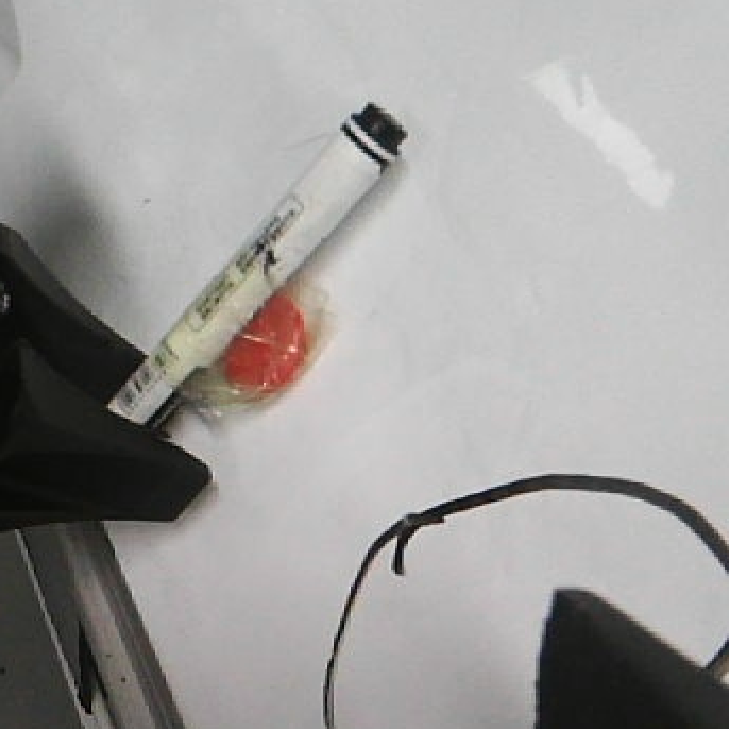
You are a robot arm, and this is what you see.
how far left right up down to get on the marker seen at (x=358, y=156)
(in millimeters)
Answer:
33 to the right / 36 up
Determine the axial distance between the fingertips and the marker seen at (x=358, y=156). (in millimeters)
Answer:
158
